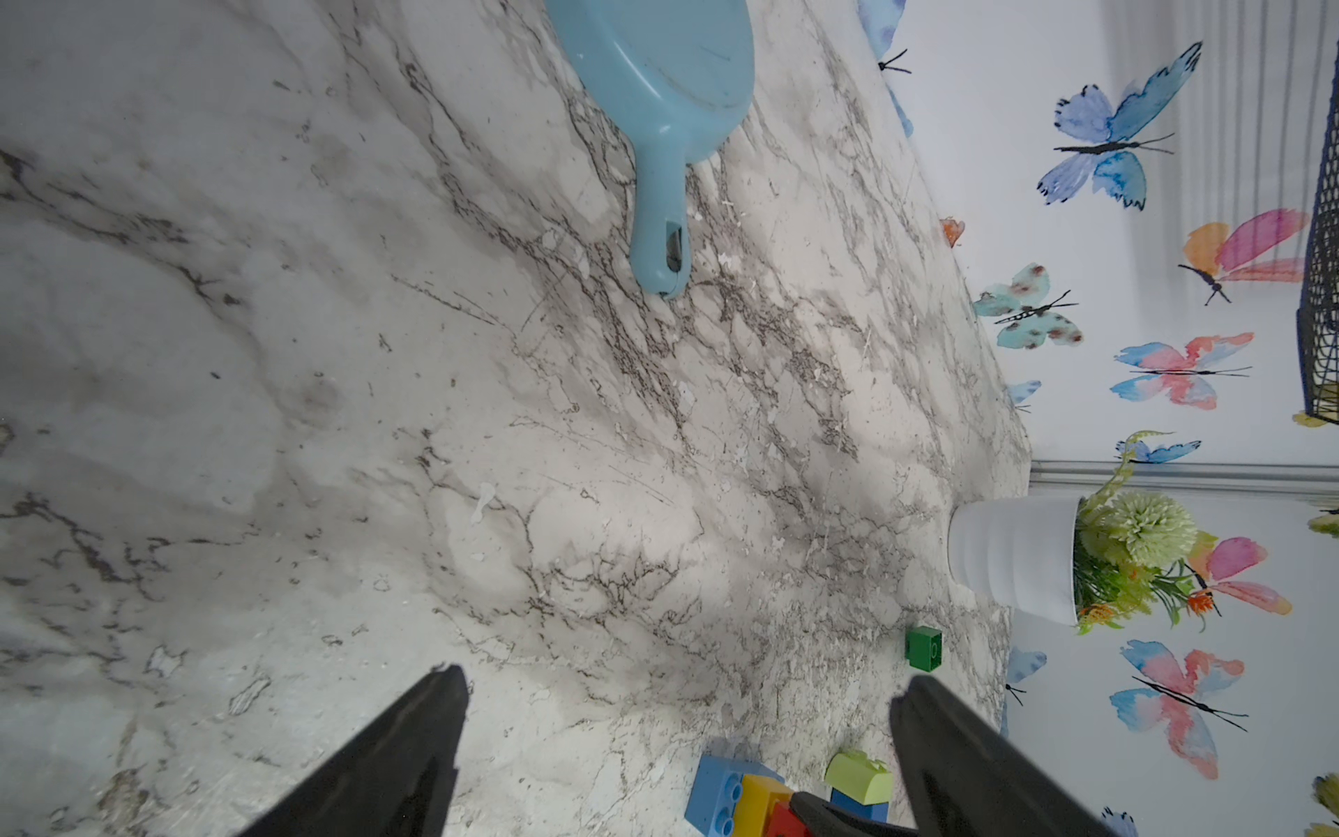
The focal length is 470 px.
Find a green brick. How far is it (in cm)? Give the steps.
Location: (858, 774)
Edge pixels: (830, 762), (892, 793)
Apparent size = √((892 − 830)² + (793 − 762)²) = 69 px
Actual size ≈ 5.0 cm
Distance = focal length × actual size / apparent size = 470 × 5.0 / 69 = 34.1 cm
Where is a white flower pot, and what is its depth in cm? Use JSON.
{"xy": [1011, 538], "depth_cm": 49.3}
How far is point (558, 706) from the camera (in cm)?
21.5
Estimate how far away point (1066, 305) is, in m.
0.575
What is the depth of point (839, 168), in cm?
39.1
